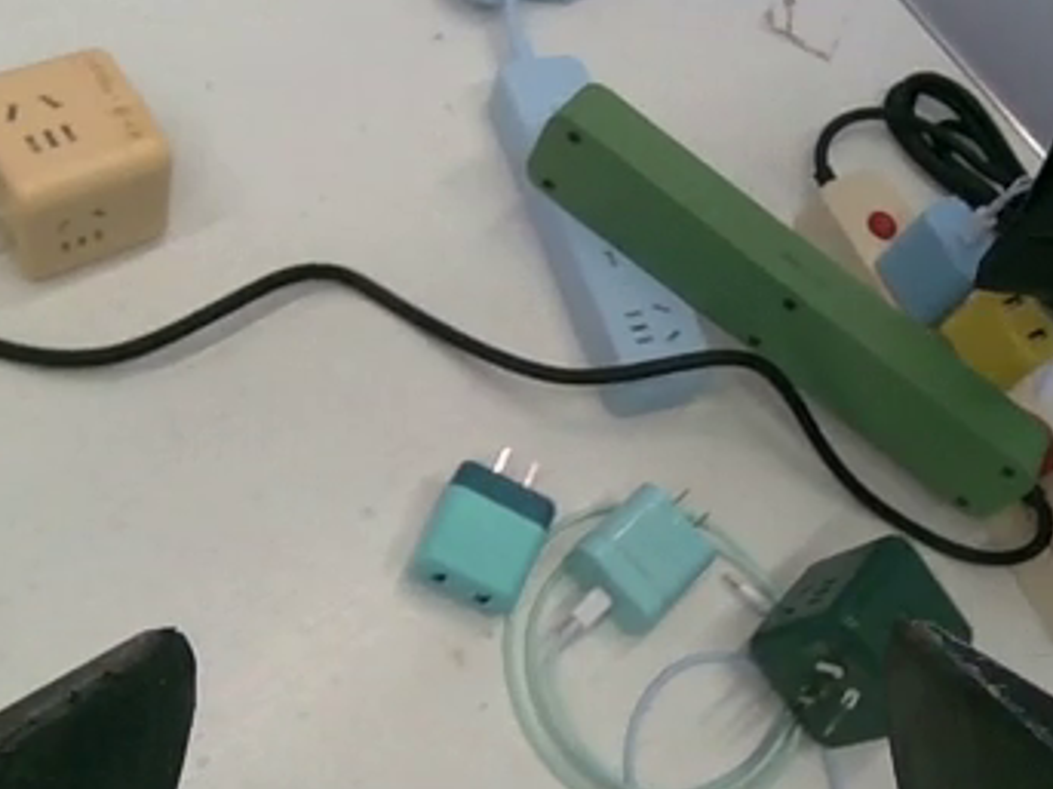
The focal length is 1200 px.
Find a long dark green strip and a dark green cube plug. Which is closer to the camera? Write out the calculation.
Long dark green strip: at (787, 296), depth ≈ 48.6 cm
Dark green cube plug: at (861, 646), depth ≈ 43.3 cm
Depths: 43.3 < 48.6
Closer to the camera: dark green cube plug
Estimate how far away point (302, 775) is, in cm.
40.9
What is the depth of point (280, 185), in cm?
50.4
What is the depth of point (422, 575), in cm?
44.5
